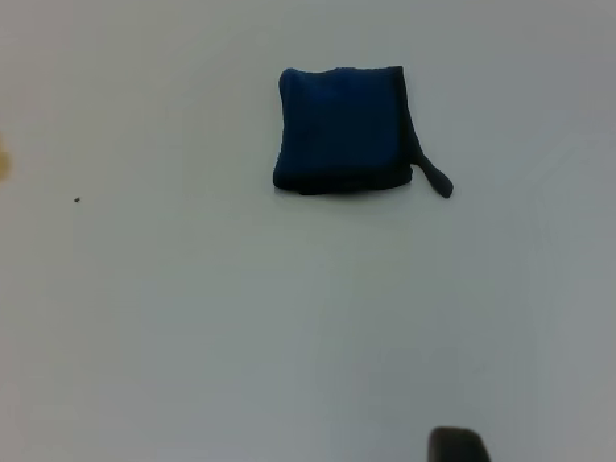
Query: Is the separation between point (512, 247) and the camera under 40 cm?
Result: no
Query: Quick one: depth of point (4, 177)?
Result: The depth is 60.2 cm.
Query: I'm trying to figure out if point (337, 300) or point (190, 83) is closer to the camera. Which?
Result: Point (337, 300) is the nearer one.
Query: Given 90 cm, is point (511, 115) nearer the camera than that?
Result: yes
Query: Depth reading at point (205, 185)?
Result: That's 59.4 cm.
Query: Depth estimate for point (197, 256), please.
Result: Roughly 55.9 cm.
